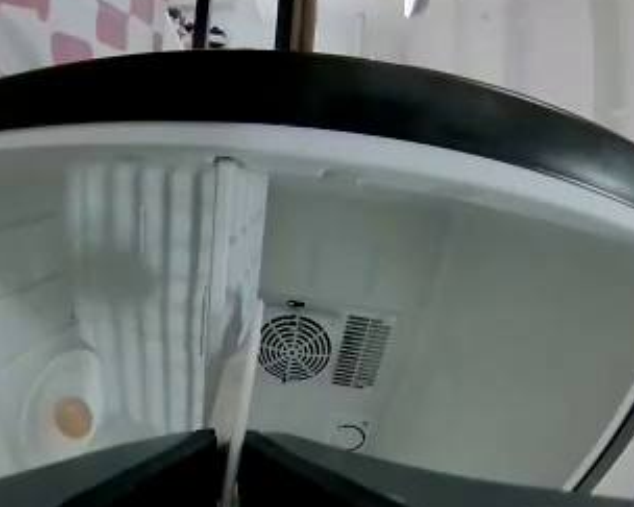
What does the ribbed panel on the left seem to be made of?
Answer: White or clear plastic
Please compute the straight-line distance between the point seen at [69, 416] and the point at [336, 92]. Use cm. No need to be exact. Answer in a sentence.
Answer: In the real scene, the point seen at [69, 416] and the point at [336, 92] are separated by 36 cm, point to point.
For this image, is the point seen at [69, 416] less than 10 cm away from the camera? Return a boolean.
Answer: False
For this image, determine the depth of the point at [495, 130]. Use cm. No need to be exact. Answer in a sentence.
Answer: Along the camera's viewing axis, the point at [495, 130] is 8 cm out.
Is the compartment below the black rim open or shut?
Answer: Open
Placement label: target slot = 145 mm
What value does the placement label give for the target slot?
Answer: 145 mm
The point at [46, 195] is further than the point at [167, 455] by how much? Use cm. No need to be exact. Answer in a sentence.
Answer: The depth gap between the point at [167, 455] and the farther point at [46, 195] is 15 cm.
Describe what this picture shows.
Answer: A gripper's view into a pale, mostly empty compartment with a dark curved rim, a ribbed panel, a round slotted vent and a rectangular grille.
